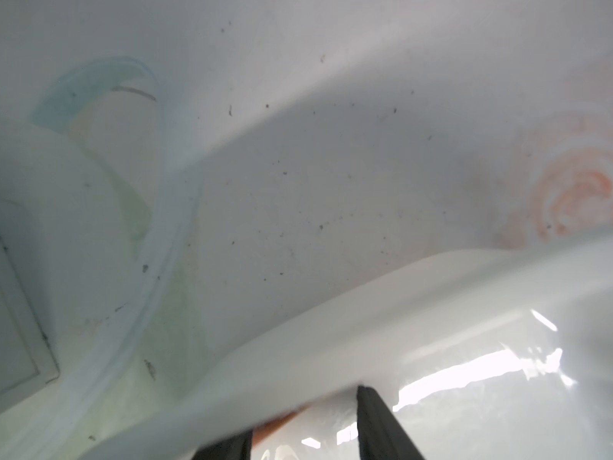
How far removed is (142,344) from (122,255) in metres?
0.035

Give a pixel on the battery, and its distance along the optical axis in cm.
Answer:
[279,422], 9.3 cm

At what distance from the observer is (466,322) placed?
87 mm

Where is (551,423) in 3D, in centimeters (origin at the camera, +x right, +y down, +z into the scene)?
(8.5, 6.2, 8.5)

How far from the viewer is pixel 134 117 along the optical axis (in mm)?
100

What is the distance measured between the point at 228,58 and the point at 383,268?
0.089 meters

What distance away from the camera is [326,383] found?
0.302ft

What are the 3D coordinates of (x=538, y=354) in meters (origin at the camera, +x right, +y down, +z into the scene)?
(0.078, 0.039, 0.084)

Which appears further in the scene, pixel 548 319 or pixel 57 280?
pixel 57 280

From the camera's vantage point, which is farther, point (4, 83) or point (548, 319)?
point (4, 83)

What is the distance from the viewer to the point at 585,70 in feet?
0.267

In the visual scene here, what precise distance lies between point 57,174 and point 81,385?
0.086 metres

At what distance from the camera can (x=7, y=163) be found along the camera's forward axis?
4.23 inches

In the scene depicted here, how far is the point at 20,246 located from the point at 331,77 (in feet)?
0.467

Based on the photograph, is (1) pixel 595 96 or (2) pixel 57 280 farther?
(2) pixel 57 280

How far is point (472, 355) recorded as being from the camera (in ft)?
0.285

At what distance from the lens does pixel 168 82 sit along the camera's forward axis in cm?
9.8

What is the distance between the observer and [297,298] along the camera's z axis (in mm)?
96
